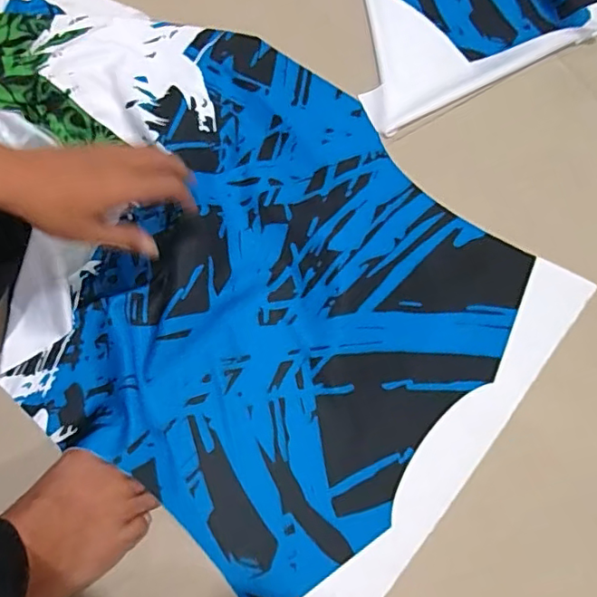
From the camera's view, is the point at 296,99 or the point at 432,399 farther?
the point at 296,99

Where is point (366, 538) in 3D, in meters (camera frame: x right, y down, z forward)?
(0.059, 0.216, 0.532)

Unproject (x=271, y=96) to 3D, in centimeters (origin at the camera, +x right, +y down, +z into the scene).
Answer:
(-3.3, -23.8, 64.2)

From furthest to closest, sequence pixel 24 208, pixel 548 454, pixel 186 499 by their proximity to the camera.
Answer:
pixel 548 454, pixel 186 499, pixel 24 208

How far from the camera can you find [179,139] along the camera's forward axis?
0.595m

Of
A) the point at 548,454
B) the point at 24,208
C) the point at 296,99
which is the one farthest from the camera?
the point at 296,99

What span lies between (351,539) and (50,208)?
0.391 meters

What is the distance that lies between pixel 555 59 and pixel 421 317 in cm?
36.1

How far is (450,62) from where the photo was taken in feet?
2.231

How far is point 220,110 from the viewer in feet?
2.086

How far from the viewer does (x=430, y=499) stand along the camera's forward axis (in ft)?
1.793

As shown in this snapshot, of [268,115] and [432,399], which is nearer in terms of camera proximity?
[432,399]

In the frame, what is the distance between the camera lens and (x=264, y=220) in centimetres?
60.2

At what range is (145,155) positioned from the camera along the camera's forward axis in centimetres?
47.4

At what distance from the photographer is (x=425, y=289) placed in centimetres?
59.2

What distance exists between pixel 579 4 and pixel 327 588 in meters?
0.725

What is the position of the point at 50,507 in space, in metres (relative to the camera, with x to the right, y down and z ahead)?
(-0.213, 0.178, 0.470)

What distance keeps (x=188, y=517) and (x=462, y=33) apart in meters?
0.637

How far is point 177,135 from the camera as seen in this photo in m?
0.592

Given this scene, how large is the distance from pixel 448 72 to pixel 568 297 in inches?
11.51

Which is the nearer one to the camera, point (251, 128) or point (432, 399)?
point (432, 399)

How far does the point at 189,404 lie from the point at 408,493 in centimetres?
22.2

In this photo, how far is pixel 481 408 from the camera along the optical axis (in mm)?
574
